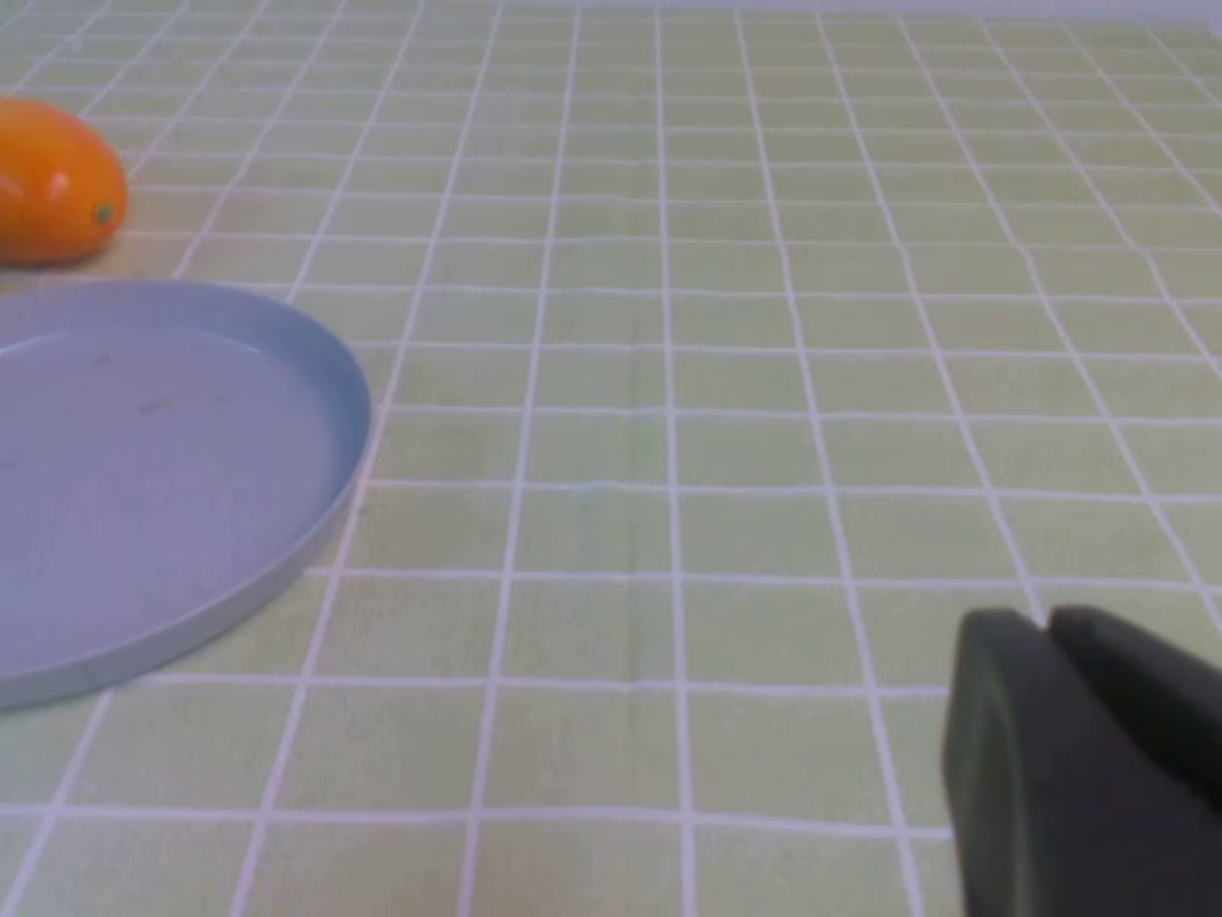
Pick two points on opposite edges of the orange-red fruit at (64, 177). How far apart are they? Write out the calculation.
Real span ≈ 6.2 cm
Opposite edges: (64, 113), (64, 262)
Span in pixels = 262 − 113 = 149 px
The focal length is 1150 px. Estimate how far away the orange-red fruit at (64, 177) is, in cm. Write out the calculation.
Depth = focal length × real span ÷ span in pixels = 1150 × 6.2 ÷ 149 = 47.9 cm
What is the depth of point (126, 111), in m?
0.664
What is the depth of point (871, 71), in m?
0.732
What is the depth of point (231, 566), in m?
0.359
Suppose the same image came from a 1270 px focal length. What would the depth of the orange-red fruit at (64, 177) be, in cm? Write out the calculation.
Depth = focal length × real span ÷ span in pixels = 1270 × 6.2 ÷ 149 = 52.8 cm
